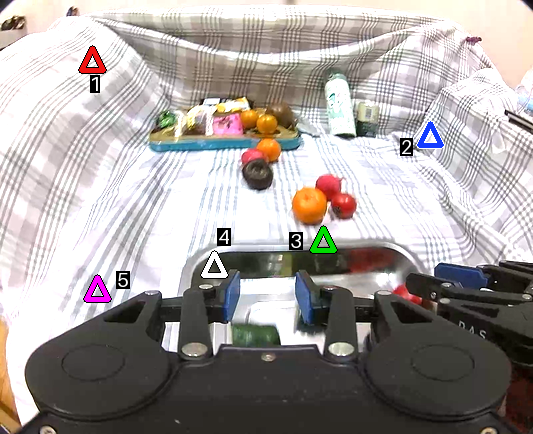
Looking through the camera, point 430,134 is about 50.3 cm away.
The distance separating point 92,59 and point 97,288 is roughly 48.0 cm.
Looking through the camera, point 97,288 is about 15.5 cm away.
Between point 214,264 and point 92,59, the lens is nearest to point 214,264.
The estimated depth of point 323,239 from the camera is 25.9 cm.
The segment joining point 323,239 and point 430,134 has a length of 48.6 cm.
